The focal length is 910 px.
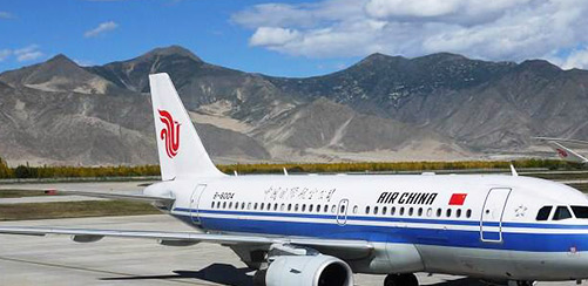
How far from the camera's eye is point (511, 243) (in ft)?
80.1

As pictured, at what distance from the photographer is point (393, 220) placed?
27337 mm

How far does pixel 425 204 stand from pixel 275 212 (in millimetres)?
6402

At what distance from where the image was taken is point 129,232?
2824 cm

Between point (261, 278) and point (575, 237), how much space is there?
935 cm

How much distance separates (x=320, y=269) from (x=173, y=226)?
1463 inches

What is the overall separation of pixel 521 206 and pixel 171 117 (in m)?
17.2

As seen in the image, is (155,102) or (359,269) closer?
(359,269)

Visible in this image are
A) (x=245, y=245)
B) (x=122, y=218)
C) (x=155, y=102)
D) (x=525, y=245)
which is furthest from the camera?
(x=122, y=218)

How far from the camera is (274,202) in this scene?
31634mm

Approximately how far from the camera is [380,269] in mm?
27555

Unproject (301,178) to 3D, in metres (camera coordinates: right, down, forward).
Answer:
(0.25, 1.27, 32.47)

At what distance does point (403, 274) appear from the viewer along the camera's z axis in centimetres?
2987

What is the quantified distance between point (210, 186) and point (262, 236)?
4664 millimetres

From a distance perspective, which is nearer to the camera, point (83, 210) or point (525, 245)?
point (525, 245)

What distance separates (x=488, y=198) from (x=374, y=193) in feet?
13.8

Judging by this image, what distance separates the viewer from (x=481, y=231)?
2508 centimetres

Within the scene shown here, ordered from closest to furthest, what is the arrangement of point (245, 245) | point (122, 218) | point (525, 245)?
point (525, 245)
point (245, 245)
point (122, 218)

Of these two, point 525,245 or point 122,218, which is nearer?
point 525,245

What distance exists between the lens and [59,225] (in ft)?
201

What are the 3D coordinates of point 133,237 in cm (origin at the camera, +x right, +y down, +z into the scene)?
(-489, 287, 2775)

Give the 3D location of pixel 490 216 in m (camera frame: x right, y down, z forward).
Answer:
(5.35, 2.00, 25.07)

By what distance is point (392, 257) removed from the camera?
27.2 meters
